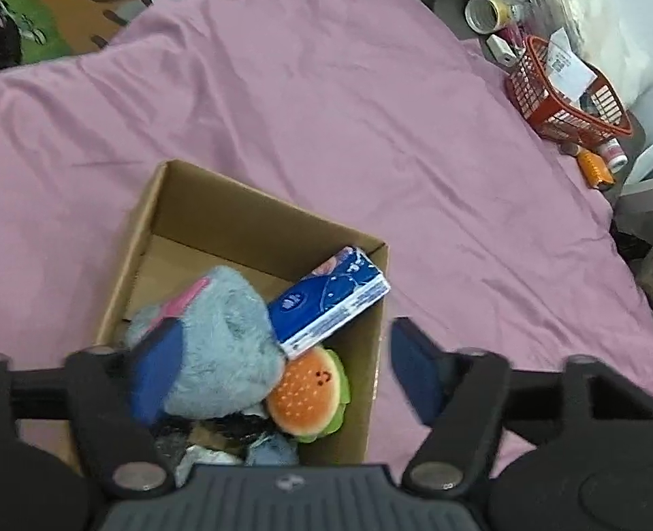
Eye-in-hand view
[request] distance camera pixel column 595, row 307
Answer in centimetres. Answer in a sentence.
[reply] Its depth is about 54.6 centimeters.
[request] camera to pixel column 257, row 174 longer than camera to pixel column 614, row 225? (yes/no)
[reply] No.
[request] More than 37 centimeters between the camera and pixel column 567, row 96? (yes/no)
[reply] Yes.
